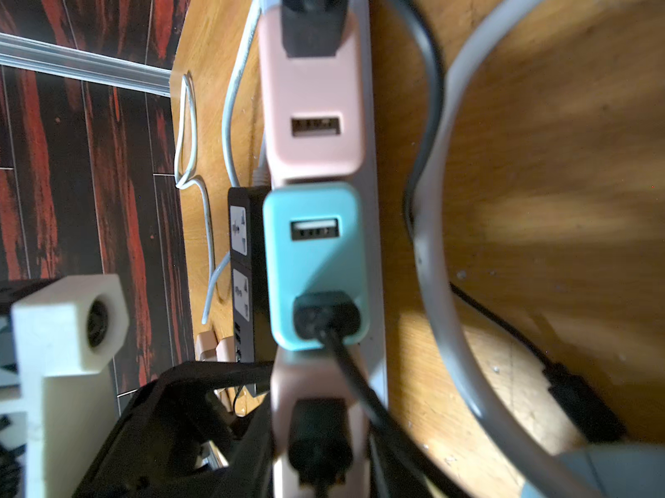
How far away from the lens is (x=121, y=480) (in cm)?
10.0

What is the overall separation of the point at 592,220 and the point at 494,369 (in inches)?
2.08

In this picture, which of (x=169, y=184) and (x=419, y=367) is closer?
(x=419, y=367)

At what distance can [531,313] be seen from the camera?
0.092 meters

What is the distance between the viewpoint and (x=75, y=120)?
52.7cm

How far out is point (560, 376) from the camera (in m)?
0.085

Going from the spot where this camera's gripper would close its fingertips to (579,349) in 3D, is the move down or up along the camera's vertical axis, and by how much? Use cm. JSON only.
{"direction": "up", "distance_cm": 2.4}

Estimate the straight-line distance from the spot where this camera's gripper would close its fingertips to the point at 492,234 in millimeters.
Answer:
78

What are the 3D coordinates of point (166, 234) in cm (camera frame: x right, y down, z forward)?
(-39.7, -3.3, 63.5)

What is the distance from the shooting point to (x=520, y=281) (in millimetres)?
93

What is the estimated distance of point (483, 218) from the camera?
10.0 centimetres

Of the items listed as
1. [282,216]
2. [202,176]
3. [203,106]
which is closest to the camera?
[282,216]

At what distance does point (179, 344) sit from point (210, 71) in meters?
0.580

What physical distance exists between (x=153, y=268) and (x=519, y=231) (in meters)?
0.714

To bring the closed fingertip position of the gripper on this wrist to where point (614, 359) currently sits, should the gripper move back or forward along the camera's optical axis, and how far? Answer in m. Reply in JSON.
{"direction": "back", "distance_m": 0.017}

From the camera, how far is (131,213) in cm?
59.1

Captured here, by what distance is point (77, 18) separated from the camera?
42.2 cm

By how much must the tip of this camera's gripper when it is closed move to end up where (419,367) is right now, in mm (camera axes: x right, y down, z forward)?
(40, -1, 32)

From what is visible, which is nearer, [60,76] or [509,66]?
[509,66]

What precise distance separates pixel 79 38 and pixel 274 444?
0.723 metres

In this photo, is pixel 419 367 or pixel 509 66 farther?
pixel 419 367

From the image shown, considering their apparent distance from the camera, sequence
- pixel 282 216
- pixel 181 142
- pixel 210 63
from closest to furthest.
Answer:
pixel 282 216, pixel 210 63, pixel 181 142

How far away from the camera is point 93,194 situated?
54.8cm

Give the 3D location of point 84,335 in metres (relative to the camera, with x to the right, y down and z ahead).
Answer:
(-0.092, 0.030, 0.097)

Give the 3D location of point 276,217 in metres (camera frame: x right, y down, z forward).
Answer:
(-0.015, -0.008, 0.071)

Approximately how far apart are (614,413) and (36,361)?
0.585 feet

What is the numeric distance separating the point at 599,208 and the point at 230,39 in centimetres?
31.5
